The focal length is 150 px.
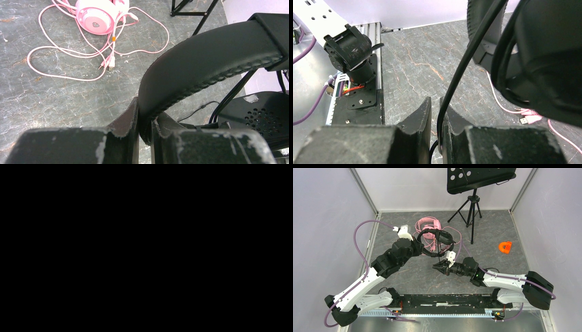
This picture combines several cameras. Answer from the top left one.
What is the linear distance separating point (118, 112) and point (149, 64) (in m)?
0.185

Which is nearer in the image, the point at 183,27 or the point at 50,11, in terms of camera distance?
the point at 50,11

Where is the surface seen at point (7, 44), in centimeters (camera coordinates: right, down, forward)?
(-31.2, -8.4, 32.7)

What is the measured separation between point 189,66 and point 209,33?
0.022m

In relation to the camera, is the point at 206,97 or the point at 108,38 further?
the point at 206,97

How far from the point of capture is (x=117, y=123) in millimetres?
84

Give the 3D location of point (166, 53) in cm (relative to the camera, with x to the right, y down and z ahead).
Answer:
(1.2, -1.8, 9.2)

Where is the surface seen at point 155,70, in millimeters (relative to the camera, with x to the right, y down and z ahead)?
(5, -7, 93)

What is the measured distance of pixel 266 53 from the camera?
0.207 feet

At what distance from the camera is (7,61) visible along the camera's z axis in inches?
12.61

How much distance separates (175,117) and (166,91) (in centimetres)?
43.0

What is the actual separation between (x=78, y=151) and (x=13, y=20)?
0.455 meters

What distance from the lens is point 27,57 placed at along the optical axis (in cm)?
33.8

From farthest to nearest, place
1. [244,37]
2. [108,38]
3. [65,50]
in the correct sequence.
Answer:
[108,38], [65,50], [244,37]

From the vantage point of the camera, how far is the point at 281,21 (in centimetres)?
6.9

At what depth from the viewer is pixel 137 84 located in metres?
0.453

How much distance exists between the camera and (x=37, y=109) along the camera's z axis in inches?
12.88

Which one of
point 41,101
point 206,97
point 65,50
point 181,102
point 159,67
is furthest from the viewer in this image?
point 206,97

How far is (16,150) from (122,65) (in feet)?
1.364

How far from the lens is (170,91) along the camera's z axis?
8.0cm

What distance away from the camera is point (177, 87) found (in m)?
0.078

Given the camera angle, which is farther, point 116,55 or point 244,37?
point 116,55

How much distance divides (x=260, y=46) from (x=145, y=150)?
0.415m
